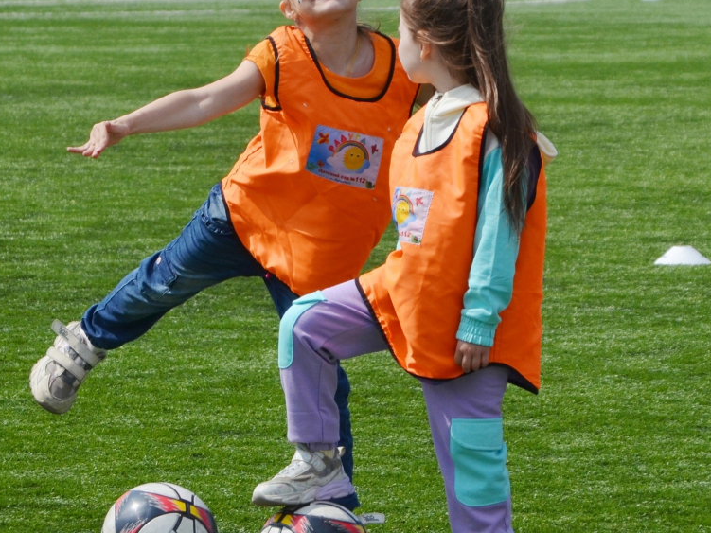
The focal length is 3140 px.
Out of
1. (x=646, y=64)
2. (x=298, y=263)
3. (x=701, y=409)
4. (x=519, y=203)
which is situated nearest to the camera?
(x=519, y=203)

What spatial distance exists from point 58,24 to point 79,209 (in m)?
22.1

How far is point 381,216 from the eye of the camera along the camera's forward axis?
24.5 ft

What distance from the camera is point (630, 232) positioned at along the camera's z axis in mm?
14618

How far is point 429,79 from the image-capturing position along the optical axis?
650 centimetres

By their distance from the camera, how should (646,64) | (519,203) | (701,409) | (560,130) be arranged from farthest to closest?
(646,64) → (560,130) → (701,409) → (519,203)

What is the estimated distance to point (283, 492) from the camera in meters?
6.72

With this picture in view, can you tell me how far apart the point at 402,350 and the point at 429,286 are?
0.19 metres

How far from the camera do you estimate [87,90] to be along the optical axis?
82.7 feet

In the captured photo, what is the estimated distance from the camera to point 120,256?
13.5 meters

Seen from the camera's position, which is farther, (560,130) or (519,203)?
(560,130)

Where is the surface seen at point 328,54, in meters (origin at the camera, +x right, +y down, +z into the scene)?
(-0.06, -0.50, 7.43)

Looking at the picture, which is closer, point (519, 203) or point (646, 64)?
point (519, 203)

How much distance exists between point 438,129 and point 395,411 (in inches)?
123

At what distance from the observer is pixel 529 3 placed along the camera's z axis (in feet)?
140

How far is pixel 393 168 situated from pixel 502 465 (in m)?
0.66

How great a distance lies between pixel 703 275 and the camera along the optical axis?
12.9m

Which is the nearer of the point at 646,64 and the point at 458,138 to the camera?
the point at 458,138

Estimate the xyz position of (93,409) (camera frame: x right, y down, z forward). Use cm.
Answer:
(-78, 43, 933)

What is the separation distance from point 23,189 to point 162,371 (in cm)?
655

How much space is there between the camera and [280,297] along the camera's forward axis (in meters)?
7.58

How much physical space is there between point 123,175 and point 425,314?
11.5m

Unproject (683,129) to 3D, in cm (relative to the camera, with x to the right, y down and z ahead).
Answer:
(220, -92, 2111)
